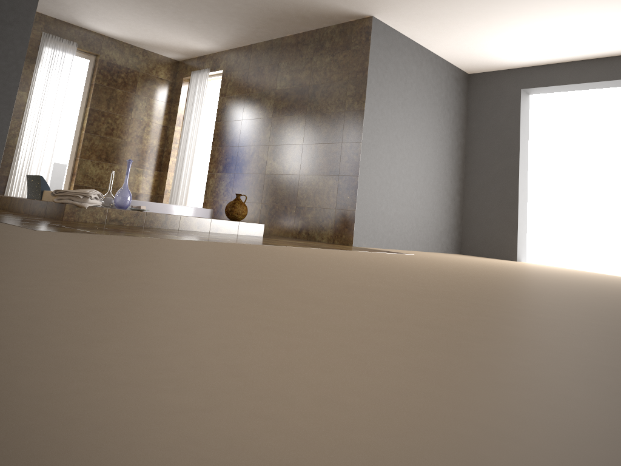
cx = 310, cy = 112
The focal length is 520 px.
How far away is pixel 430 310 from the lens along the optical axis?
1.20 m

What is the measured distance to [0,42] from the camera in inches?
120

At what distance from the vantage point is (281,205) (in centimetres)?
612

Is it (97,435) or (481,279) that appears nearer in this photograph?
(97,435)

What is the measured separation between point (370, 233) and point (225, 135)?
8.53 feet

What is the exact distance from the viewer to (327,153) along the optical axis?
582 cm

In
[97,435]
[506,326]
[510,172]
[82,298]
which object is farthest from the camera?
[510,172]

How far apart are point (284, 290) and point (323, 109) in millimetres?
4772

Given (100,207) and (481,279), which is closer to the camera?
(481,279)

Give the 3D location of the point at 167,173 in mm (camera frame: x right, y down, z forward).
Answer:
(-2153, 917, 7903)

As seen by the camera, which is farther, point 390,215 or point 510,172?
point 510,172

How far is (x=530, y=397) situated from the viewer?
588 millimetres

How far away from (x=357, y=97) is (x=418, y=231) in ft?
6.00

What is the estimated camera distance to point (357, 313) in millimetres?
1049

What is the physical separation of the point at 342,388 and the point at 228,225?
4.55 metres

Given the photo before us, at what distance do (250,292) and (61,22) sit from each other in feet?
22.8

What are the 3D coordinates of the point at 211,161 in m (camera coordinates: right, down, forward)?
(-1.37, 0.67, 7.24)

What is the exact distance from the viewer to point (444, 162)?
6787mm

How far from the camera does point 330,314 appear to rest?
1.00m

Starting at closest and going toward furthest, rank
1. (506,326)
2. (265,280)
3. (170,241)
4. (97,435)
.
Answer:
(97,435) → (506,326) → (265,280) → (170,241)

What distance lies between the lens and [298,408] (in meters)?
0.47

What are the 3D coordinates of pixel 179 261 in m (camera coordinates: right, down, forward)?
(-0.43, 0.49, 1.71)

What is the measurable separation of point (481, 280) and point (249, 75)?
5127 mm
